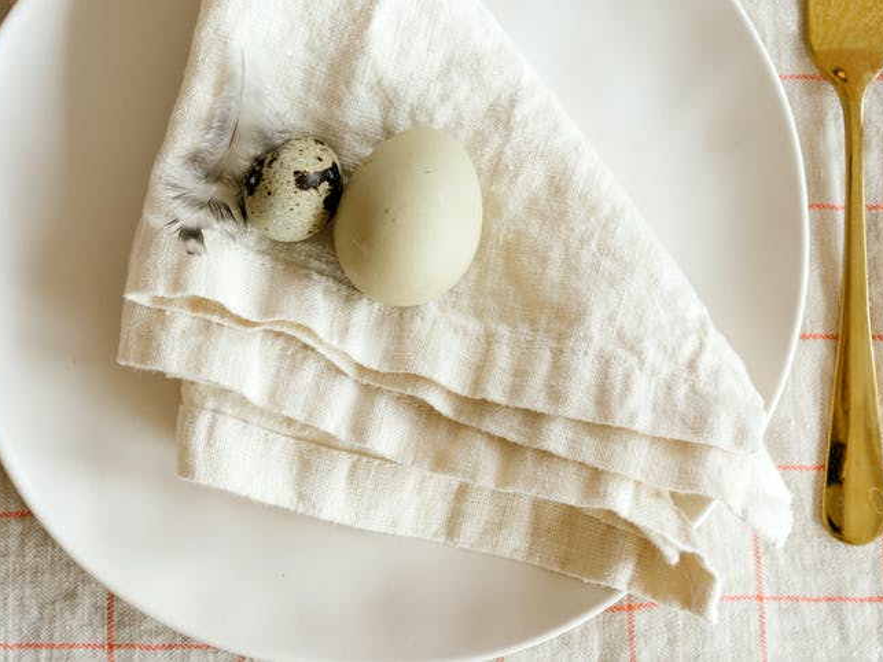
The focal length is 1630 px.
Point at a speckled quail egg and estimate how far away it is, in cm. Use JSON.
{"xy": [293, 191], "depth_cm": 43.3}
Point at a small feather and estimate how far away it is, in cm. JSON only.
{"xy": [219, 162], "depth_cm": 45.0}
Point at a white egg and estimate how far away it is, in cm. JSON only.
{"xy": [409, 219], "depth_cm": 42.3}
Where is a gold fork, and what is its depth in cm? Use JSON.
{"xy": [850, 72], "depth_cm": 52.0}
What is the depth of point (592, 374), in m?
0.44
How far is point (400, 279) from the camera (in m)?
0.43
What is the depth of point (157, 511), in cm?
48.1
